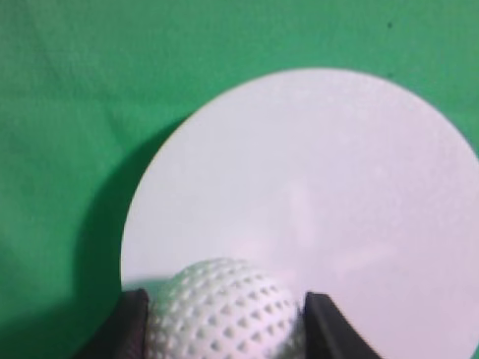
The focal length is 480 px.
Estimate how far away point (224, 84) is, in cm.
16.0
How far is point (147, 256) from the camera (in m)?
0.15
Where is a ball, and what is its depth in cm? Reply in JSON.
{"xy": [225, 354], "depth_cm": 9.5}
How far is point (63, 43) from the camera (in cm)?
16.5
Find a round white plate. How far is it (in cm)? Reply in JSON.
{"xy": [324, 176], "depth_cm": 15.1}
